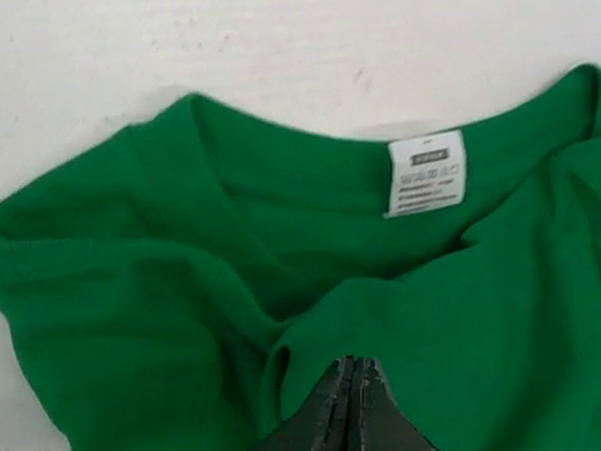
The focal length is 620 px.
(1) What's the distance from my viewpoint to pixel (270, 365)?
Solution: 0.186 m.
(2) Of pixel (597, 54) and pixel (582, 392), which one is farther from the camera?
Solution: Pixel (597, 54).
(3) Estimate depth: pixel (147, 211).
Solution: 0.195 m.
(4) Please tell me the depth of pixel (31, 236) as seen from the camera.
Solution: 0.188 m.
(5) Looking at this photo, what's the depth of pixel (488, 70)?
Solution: 0.242 m.
